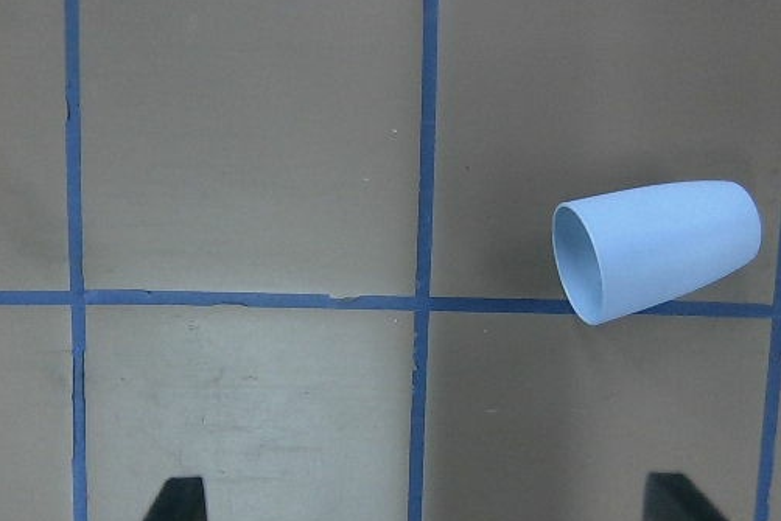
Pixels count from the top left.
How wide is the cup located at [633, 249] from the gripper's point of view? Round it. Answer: 7cm
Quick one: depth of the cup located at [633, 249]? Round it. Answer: 41cm
